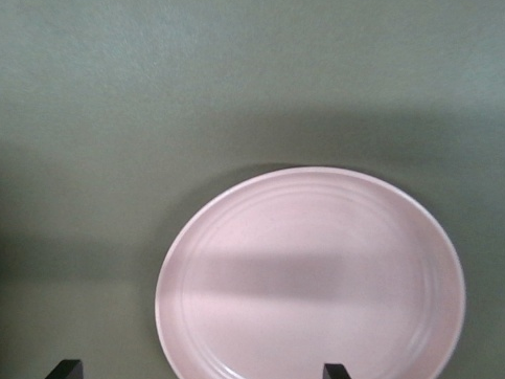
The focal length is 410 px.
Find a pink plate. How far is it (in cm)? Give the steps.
Position in the image: (307, 268)
Endpoints: (163, 346), (455, 252)
Size in the image = √((455 − 163)² + (346 − 252)²) = 307 px
Real size ≈ 19.9 cm
Depth = focal length × real size ÷ size in the image = 410 × 19.9 ÷ 307 = 26.6 cm
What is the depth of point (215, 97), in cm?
24.5
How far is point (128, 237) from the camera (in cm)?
27.8
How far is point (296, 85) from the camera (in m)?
0.241
